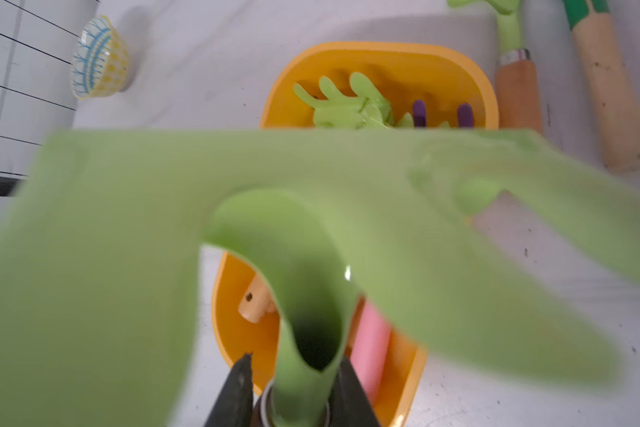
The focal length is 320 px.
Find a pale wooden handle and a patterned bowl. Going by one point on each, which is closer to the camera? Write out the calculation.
Pale wooden handle: at (628, 144), depth ≈ 17.2 cm
Patterned bowl: at (100, 57), depth ≈ 51.7 cm
Compare the depths: 17.2 < 51.7
Closer: pale wooden handle
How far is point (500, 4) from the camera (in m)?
0.23
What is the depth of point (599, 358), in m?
0.18
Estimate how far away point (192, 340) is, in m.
0.07
